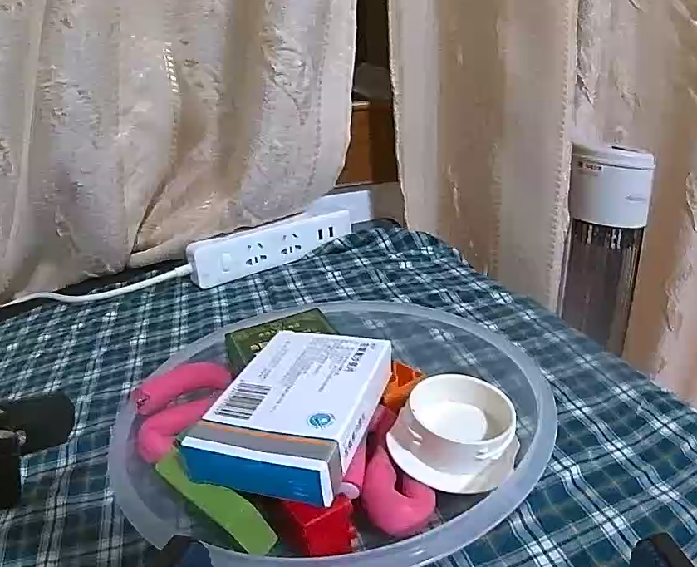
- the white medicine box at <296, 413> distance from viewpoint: 8.2 inches
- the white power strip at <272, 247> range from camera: 21.5 inches
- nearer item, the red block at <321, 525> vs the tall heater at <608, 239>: the red block
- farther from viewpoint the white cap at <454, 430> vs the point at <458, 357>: the point at <458, 357>
